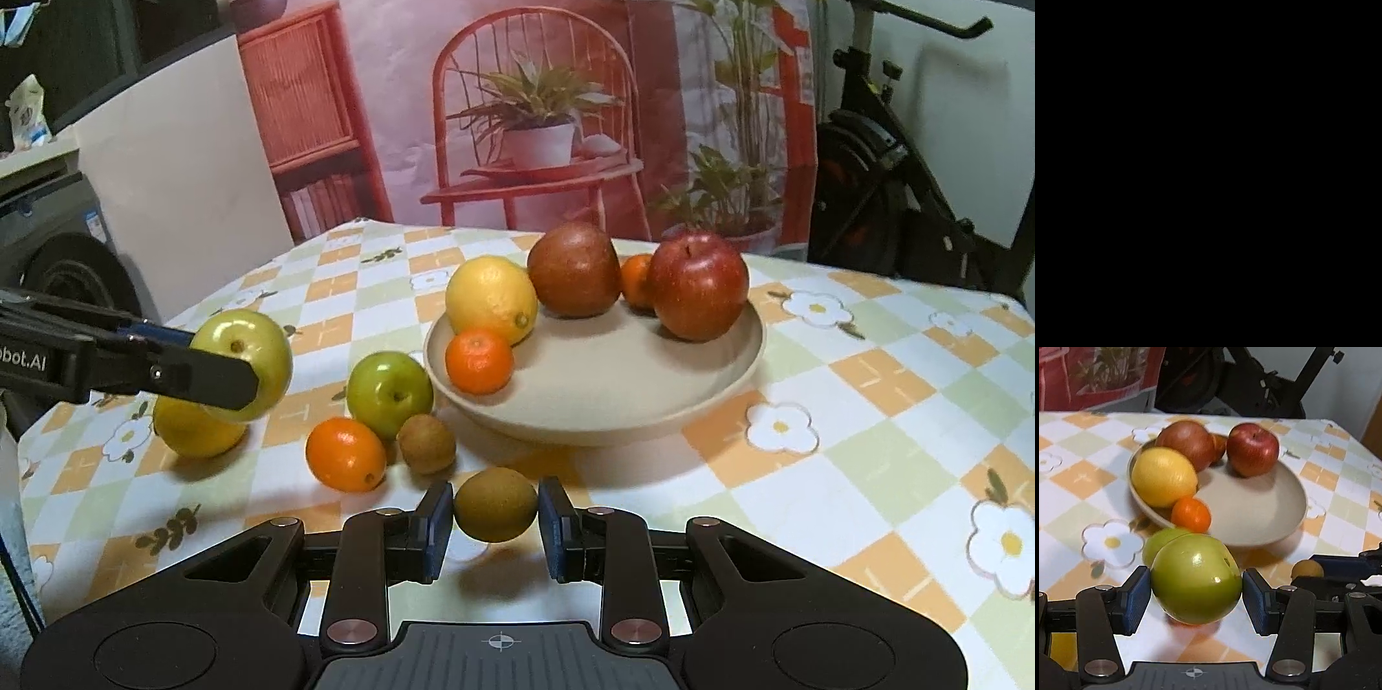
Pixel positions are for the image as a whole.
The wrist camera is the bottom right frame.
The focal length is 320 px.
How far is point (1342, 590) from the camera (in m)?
0.195
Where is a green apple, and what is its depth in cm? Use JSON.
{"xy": [1196, 579], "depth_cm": 13.4}
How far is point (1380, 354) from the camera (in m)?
1.120
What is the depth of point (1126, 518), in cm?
30.2
